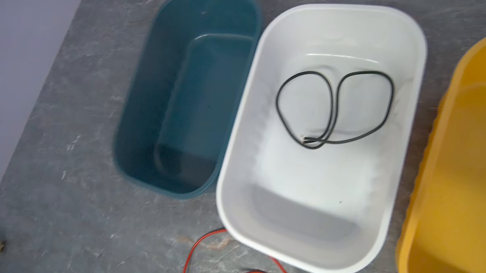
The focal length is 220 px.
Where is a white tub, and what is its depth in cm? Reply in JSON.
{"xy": [306, 204], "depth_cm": 26.7}
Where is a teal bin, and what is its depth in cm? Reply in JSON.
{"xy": [194, 65], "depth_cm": 34.8}
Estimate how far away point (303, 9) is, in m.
0.239
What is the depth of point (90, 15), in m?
0.457
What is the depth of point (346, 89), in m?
0.272
